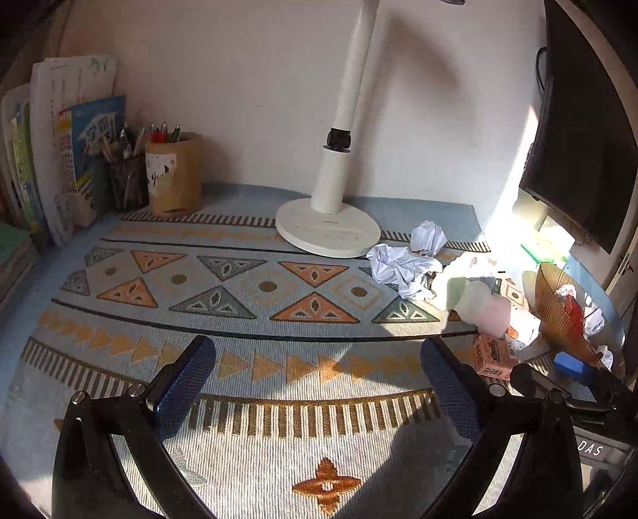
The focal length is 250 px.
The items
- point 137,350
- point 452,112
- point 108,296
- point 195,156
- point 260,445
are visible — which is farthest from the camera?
point 452,112

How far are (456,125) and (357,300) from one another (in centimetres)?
38.7

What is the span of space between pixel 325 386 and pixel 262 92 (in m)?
0.406

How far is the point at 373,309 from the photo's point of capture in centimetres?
24.9

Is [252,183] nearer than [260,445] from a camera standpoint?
No

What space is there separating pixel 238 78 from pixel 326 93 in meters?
0.146

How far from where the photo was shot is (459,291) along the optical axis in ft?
0.798

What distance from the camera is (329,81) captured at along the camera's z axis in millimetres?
309

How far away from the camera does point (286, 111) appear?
338 mm

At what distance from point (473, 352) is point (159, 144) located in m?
0.467

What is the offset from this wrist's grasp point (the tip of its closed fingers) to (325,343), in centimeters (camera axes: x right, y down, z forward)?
(0.8, 3.2, 7.6)

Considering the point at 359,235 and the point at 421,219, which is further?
the point at 421,219

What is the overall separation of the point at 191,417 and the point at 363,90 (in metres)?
0.465

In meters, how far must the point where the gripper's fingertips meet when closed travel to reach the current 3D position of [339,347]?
0.084

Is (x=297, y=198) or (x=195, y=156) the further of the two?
(x=297, y=198)

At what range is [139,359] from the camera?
0.499 feet

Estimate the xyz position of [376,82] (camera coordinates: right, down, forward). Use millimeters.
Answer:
(98, -302, 310)

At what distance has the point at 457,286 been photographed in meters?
0.244

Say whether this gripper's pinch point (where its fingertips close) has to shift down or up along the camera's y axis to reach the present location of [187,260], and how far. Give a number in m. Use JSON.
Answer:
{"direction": "up", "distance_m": 0.041}

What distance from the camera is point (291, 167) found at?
399mm

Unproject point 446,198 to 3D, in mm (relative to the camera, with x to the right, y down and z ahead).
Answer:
(272, -142, 446)

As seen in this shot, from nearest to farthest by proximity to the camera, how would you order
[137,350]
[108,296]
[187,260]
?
[137,350]
[108,296]
[187,260]

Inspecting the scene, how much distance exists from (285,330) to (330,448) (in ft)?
0.355

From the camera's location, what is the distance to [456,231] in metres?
0.435

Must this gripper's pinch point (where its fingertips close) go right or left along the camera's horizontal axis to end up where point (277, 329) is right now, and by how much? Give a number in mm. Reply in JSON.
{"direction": "left", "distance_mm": 34}

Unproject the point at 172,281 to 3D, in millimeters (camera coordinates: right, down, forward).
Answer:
(-153, 16, 229)

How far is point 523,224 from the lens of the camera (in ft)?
1.608
